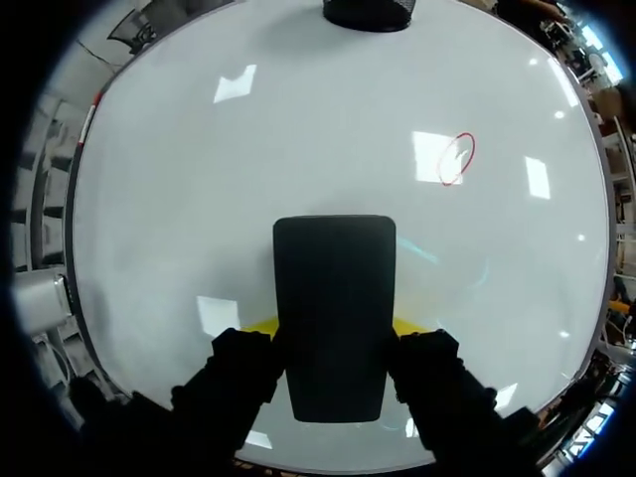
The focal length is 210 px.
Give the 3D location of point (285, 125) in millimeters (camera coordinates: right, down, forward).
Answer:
(-28, -69, 112)

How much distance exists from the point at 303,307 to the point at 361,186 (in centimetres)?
6.9

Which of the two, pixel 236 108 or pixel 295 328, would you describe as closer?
pixel 295 328

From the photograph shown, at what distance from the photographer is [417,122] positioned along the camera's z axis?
107 millimetres

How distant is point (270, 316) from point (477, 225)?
13.9 cm

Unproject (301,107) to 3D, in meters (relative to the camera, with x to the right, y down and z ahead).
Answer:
(-0.018, -0.082, 0.111)

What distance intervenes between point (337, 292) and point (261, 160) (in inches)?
3.42

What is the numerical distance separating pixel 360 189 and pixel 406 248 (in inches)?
1.63

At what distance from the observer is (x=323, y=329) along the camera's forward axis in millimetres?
82

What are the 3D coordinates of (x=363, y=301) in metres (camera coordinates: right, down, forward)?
(0.013, 0.025, 0.081)

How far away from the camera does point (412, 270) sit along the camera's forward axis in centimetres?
11.0

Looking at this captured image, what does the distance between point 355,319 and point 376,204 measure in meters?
0.061

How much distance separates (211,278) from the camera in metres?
0.118

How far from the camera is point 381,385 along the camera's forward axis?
3.26 inches

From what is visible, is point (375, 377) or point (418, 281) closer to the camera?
point (375, 377)

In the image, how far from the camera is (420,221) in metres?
0.109

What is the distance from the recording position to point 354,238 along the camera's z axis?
0.262ft

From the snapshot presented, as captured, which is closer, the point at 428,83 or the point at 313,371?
the point at 313,371

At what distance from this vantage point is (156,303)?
122 millimetres

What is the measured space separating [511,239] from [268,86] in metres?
0.198

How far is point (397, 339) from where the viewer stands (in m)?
0.082
